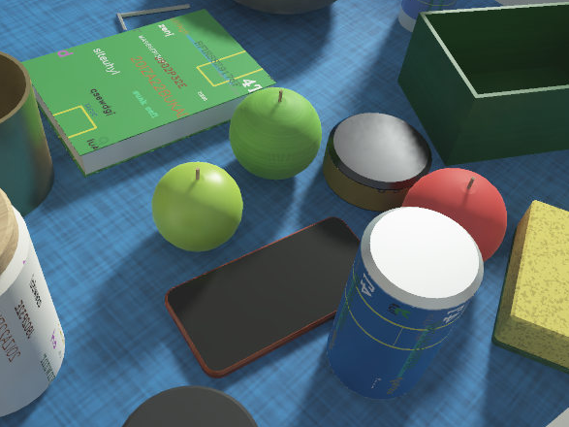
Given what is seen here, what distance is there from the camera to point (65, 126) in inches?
19.45

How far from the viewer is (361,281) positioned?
1.100ft

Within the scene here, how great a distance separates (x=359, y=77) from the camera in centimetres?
61.2

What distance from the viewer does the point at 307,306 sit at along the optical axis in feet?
1.427

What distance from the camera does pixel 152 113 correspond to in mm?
514

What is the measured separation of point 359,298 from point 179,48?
12.93 inches

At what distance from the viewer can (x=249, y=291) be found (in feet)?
1.435

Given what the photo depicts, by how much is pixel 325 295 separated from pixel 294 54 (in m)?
0.280

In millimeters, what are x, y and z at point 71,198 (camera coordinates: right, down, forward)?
(-162, -11, 482)

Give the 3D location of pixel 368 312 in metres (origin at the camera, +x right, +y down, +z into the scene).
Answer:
(0.045, 0.054, 0.339)

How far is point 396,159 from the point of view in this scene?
0.496 metres

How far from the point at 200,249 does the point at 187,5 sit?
0.317 metres

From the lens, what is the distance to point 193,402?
10.09 inches

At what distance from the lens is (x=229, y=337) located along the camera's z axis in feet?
1.357

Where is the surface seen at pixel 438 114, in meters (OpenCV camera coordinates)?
(0.133, -0.086, 0.546)
